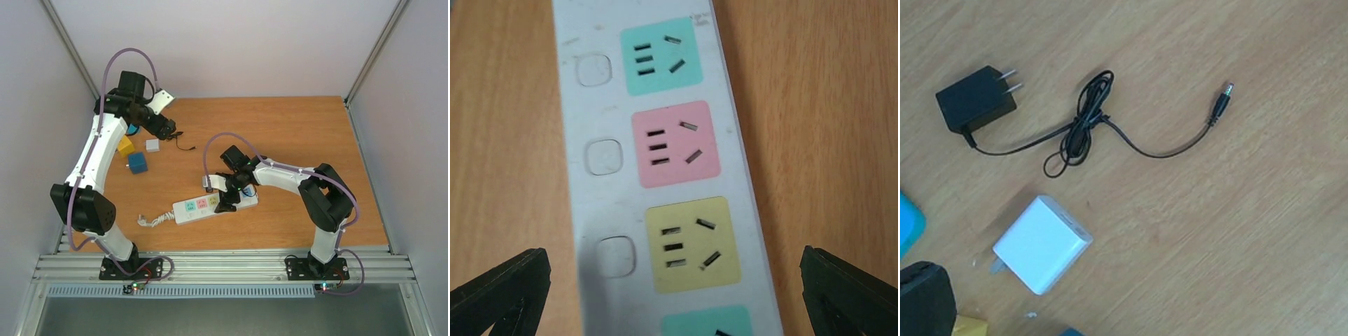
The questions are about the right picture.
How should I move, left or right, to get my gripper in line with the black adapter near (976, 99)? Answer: left
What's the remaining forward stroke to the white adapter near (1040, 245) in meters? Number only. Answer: 0.185
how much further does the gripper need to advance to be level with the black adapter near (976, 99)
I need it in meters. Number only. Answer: 0.254
